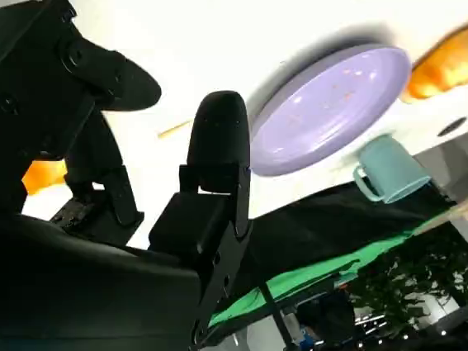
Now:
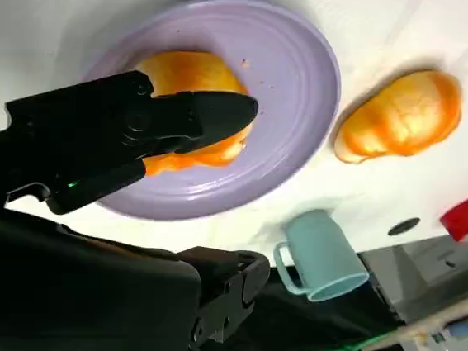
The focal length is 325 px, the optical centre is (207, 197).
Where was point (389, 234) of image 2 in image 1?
[439, 135]
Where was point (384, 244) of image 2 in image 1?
[434, 143]
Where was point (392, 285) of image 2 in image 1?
[438, 170]
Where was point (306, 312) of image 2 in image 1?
[367, 211]
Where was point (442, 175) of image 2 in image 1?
out of view
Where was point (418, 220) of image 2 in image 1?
[464, 119]
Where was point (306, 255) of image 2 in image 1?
[380, 172]
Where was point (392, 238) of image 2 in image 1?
[442, 137]
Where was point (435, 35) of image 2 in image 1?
out of view
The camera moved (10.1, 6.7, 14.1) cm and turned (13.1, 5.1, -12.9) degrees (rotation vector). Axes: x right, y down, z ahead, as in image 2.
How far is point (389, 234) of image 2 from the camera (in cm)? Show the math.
In image 1: (439, 135)
Lens distortion: small
Corrected for the turn = (439, 135) rotated by (-13.1, -5.1, 12.9) degrees = (397, 258)
Parallax in y = 258 − 234 = 24 px
Pixels from centre = 258 − 197 = 61 px
Depth = (focal length × move down − pixels from centre × move ahead) / parallax = (325 × 6.7 − 61 × 14.1) / 24 = (2177.5 − 860.1) / 24 = 1317.4 / 24 = 54.9 cm
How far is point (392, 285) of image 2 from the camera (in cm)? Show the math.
In image 1: (438, 170)
Lens distortion: small
Corrected for the turn = (438, 170) rotated by (-13.1, -5.1, 12.9) degrees = (394, 291)
Parallax in y = 291 − 285 = 6 px, too small to triangulate
Estimated depth ≈ 173.4 cm
